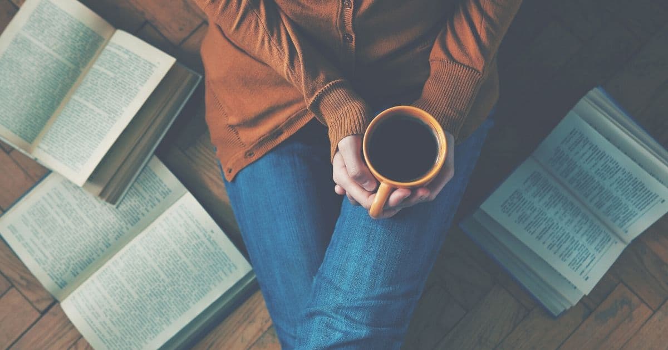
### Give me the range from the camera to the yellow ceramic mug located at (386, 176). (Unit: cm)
66.2 cm

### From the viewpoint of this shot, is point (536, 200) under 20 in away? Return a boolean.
False

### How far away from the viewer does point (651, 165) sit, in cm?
93.3 cm

